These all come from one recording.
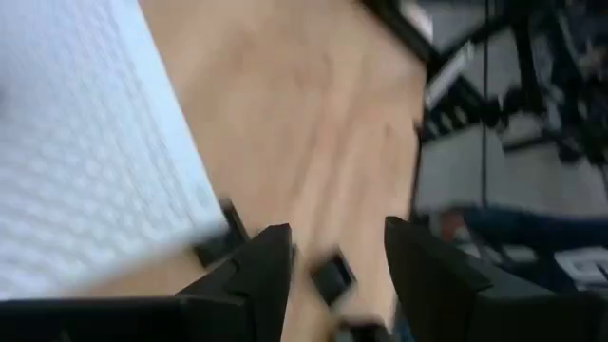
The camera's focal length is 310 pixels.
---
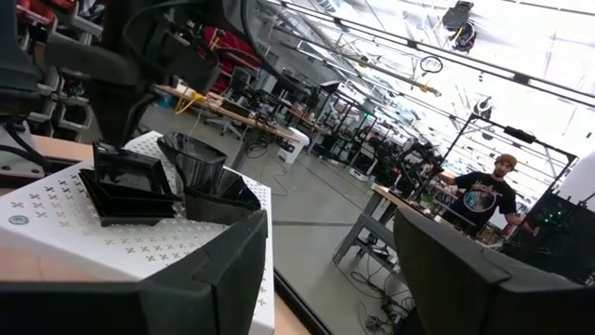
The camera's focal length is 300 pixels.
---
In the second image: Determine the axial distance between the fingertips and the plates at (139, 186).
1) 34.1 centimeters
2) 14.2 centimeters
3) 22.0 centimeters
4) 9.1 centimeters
2) 14.2 centimeters
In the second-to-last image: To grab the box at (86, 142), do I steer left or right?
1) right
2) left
2) left
